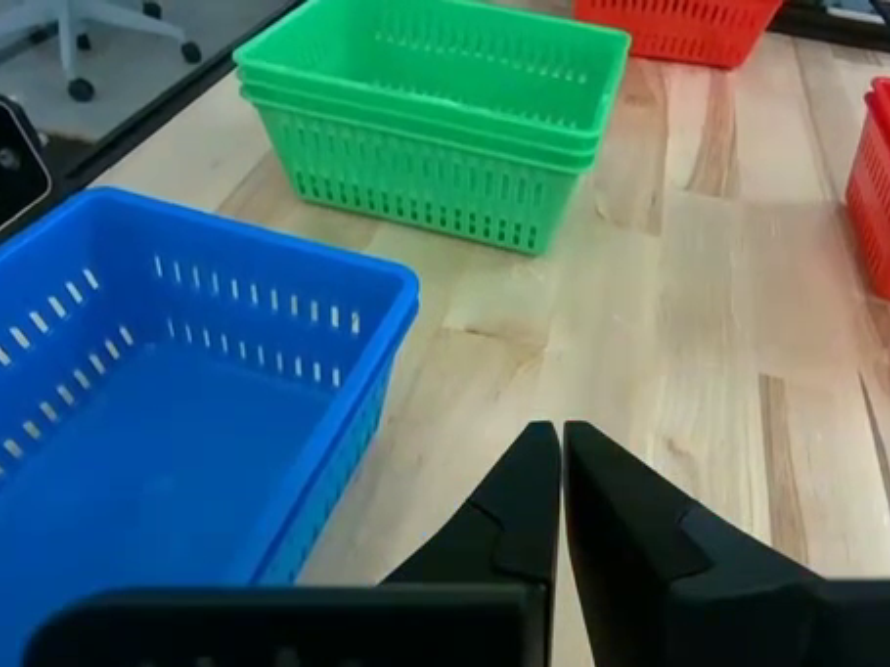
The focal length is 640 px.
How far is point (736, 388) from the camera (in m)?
0.259
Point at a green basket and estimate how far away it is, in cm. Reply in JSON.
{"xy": [431, 100], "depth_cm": 24.3}
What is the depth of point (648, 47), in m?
0.466
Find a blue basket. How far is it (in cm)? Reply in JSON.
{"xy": [139, 372], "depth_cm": 22.4}
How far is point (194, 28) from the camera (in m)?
2.254
